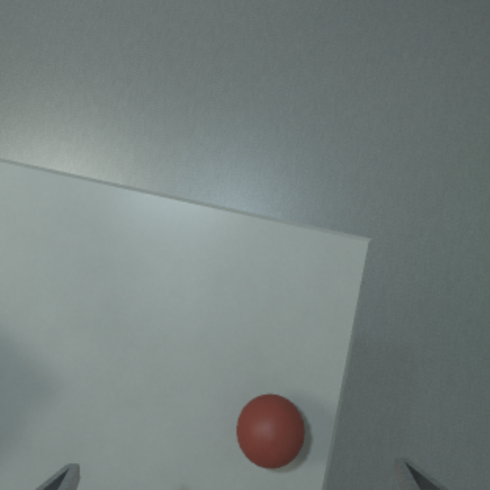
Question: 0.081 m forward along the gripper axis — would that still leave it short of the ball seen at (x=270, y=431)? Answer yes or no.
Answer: No

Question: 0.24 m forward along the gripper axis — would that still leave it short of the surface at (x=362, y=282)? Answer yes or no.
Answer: No

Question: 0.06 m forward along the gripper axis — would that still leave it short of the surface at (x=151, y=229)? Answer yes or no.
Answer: Yes

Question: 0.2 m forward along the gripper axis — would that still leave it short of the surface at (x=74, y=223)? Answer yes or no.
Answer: No

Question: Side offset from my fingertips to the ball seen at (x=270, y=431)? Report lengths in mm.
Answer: 13 right

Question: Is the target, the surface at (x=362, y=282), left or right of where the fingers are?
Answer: right

